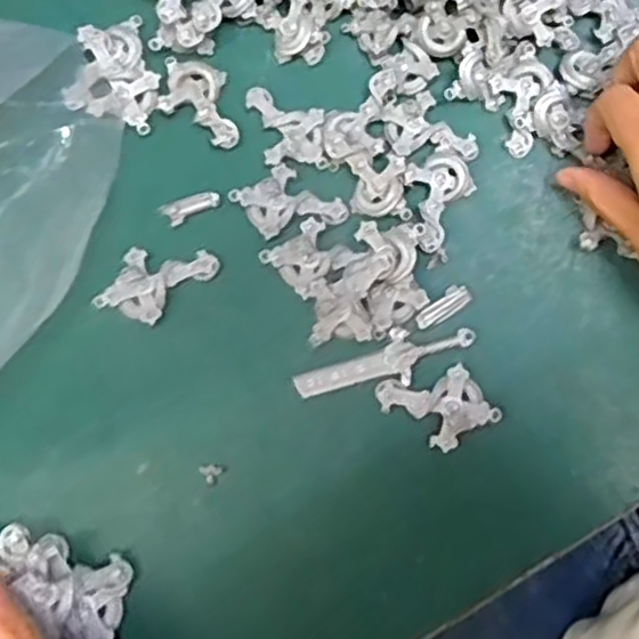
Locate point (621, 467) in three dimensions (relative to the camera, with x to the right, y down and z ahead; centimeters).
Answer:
(12.8, 6.1, 33.2)

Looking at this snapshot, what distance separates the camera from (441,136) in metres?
0.35

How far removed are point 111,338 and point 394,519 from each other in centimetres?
14.3

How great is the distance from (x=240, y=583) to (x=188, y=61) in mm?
228

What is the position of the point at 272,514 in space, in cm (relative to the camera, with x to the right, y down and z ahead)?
(-1.6, 7.7, 35.2)

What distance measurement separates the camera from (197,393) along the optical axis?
360 mm

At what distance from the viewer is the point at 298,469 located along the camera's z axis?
0.35m

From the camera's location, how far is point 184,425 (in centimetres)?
36.1

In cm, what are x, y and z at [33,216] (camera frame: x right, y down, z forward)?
(-12.0, -4.7, 35.8)

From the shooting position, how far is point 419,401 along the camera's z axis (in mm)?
341

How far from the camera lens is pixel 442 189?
13.66 inches

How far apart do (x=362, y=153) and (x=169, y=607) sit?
20.0 centimetres

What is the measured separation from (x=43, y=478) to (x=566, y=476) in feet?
0.72

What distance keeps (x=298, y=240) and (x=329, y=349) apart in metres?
0.05

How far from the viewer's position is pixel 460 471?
1.117ft

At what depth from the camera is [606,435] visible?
33.3 cm

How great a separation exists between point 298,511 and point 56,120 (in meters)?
0.20

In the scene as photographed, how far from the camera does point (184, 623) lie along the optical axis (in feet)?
1.15
